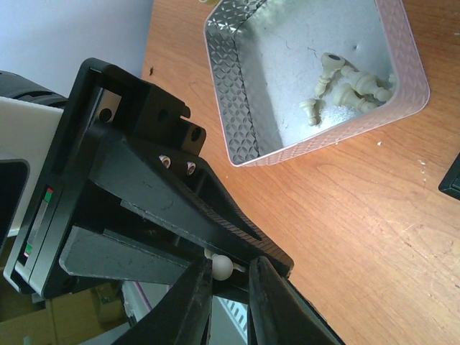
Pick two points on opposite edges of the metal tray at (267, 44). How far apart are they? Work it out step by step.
Physical size ≈ 18.6 cm
Edge pixels: (214, 88), (415, 48)
Size in pixels = √((415 - 214)² + (88 - 48)²) = 205 px
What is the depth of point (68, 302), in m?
2.66
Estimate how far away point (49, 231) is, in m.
0.11
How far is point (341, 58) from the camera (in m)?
0.23
